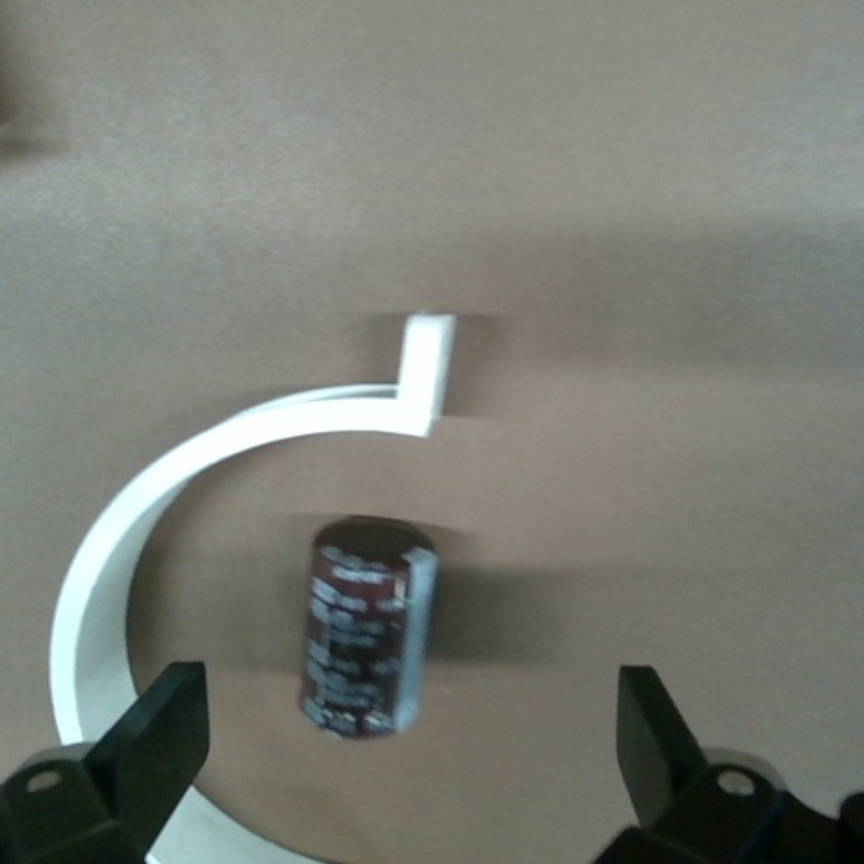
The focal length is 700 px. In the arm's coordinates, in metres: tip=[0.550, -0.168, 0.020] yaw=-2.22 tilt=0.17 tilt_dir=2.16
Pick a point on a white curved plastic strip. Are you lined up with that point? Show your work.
White curved plastic strip: pixel (108, 540)
Where the gripper would land: (413, 694)
Offset right in the picture ~ -0.069 m
Offset up in the picture ~ 0.039 m
Picture right, in the arm's axes = (cos(yaw), sin(yaw)) = (cos(-2.22), sin(-2.22)) = (-0.605, -0.797)
Picture up, in the arm's axes = (-sin(yaw), cos(yaw)) = (0.797, -0.605)
Move = offset right * picture right + offset up * picture up = -0.069 * (-0.605, -0.797) + 0.039 * (0.797, -0.605) = (0.073, 0.031) m
Goal = tip + move = (0.550, -0.168) + (0.073, 0.031) = (0.623, -0.137) m
Distance to move = sqrt(0.073**2 + 0.031**2) = 0.079 m
Lined up (within 0.02 m)? 0.079 >= 0.02, so no
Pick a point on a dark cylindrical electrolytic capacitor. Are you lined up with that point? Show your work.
Dark cylindrical electrolytic capacitor: pixel (364, 627)
Where the gripper would land: (413, 694)
Offset right in the picture ~ -0.009 m
Offset up in the picture ~ 0.021 m
Picture right, in the arm's axes = (cos(yaw), sin(yaw)) = (cos(-2.22), sin(-2.22)) = (-0.605, -0.797)
Picture up, in the arm's axes = (-sin(yaw), cos(yaw)) = (0.797, -0.605)
Move = offset right * picture right + offset up * picture up = -0.009 * (-0.605, -0.797) + 0.021 * (0.797, -0.605) = (0.022, -0.006) m
Goal = tip + move = (0.550, -0.168) + (0.022, -0.006) = (0.572, -0.174) m
Distance to move = sqrt(0.022**2 + (-0.006)**2) = 0.023 m
Lined up (within 0.02 m)? 0.023 >= 0.02, so no
